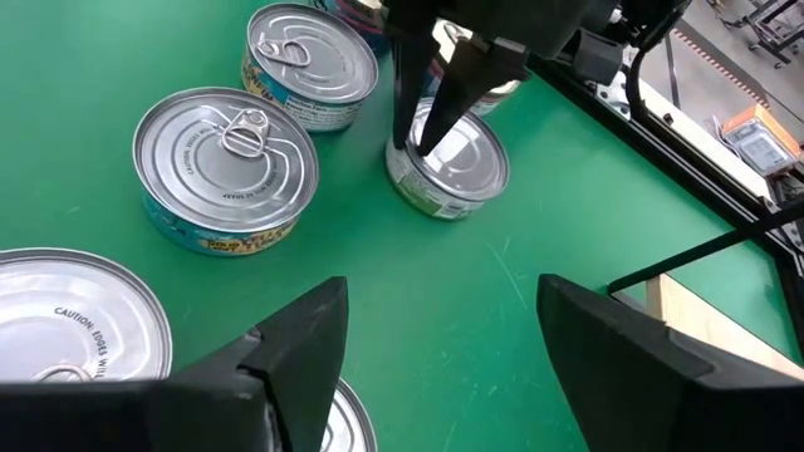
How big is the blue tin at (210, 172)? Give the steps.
True span ≈ 8.4 cm
Edge pixels: (136, 172), (318, 172)
Apparent span = 318 − 136 = 182 px
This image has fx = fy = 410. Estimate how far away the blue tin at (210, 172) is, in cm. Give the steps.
Distance = focal length × true span / apparent span = 410 × 8.4 / 182 = 18.9 cm
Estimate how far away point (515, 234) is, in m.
0.317
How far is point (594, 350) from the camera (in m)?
0.080
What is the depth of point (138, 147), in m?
0.187
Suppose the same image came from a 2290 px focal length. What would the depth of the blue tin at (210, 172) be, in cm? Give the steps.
Distance = focal length × true span / apparent span = 2290 × 8.4 / 182 = 105.7 cm
